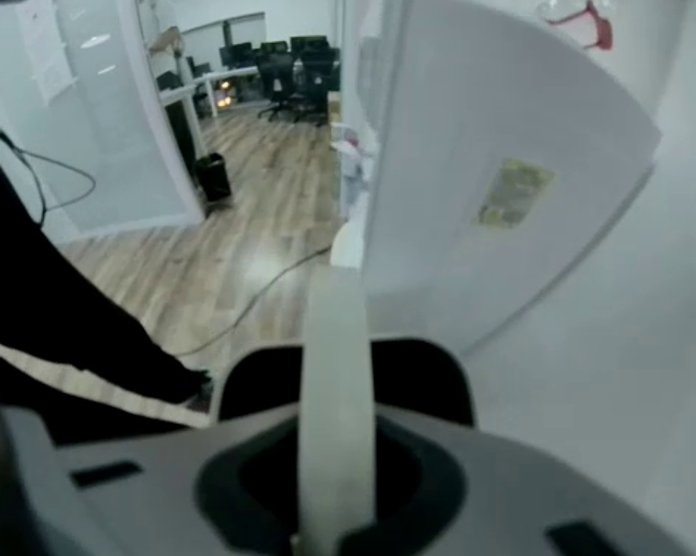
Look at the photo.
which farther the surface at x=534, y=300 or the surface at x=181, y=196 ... The surface at x=181, y=196
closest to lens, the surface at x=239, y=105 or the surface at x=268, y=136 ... The surface at x=268, y=136
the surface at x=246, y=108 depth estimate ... 3.7 metres
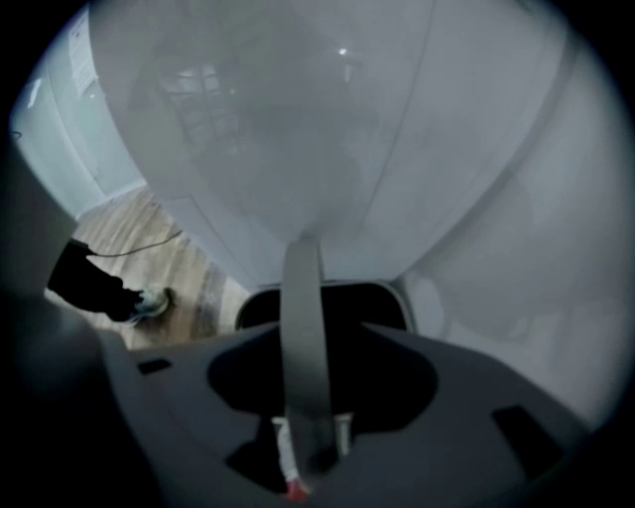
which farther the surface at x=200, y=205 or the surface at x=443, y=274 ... The surface at x=443, y=274
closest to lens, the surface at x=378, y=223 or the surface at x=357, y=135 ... The surface at x=357, y=135
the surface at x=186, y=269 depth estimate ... 0.5 metres
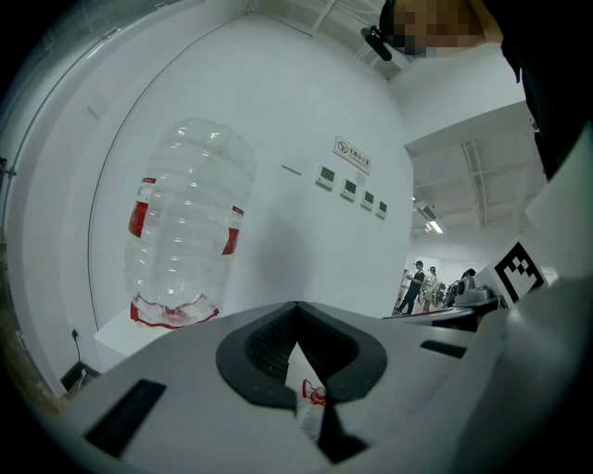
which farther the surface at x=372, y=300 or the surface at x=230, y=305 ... The surface at x=372, y=300
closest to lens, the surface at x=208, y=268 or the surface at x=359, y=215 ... The surface at x=208, y=268
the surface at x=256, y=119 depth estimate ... 0.5 metres
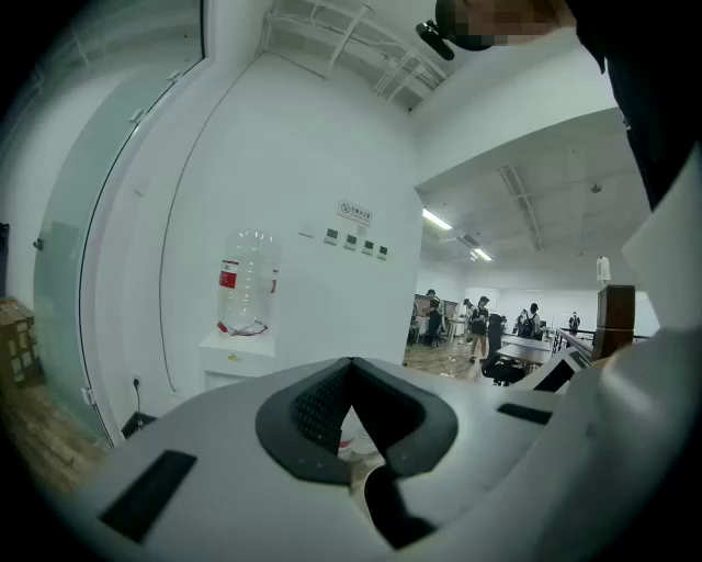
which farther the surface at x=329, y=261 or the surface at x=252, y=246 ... The surface at x=329, y=261
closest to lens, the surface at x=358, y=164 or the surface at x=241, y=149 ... The surface at x=241, y=149
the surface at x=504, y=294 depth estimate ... 3.7 metres
